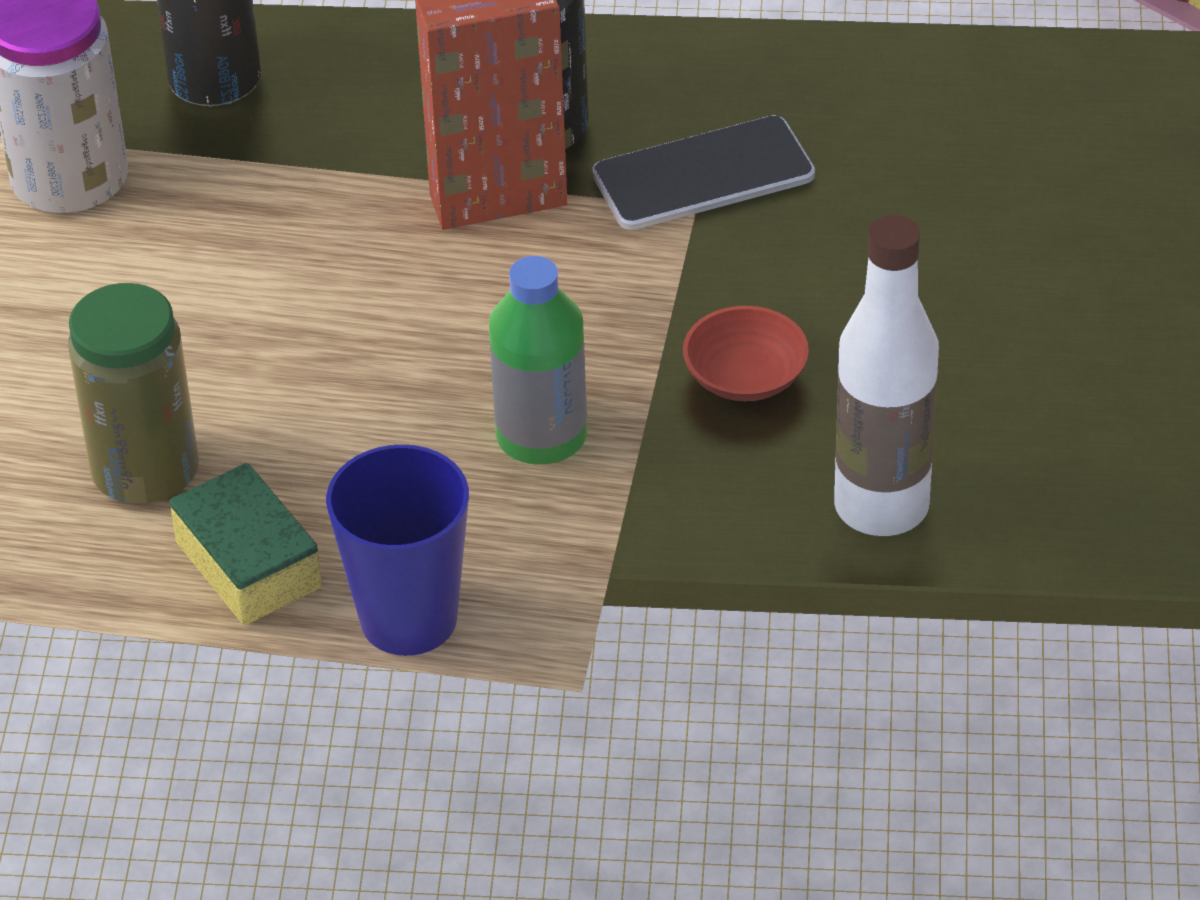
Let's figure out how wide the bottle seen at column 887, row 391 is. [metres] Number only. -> 0.06
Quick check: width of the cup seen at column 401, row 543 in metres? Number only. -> 0.08
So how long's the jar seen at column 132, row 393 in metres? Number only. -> 0.15
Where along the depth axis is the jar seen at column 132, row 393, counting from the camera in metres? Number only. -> 2.27
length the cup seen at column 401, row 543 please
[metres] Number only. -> 0.13
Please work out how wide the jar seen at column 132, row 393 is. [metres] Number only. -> 0.07
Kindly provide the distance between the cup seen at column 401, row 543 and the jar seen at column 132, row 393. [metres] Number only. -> 0.19
